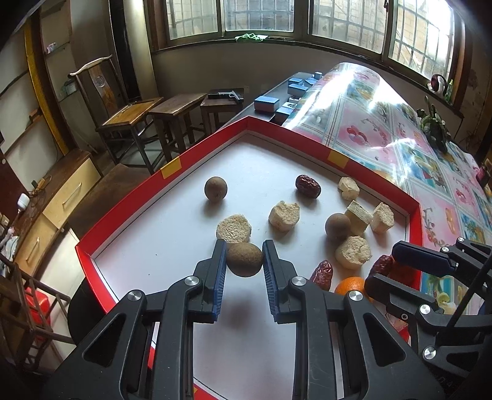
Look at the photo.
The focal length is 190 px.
**Question:** Check whether the width of the round brown fruit at [216, 186] is under 1 cm. True or false?
**Answer:** false

**Question:** If you stretched a string from the orange at [354, 282] straight to the red-rimmed tray at [151, 242], how long would it be? Tell me briefly.
**Answer:** Approximately 16.6 cm.

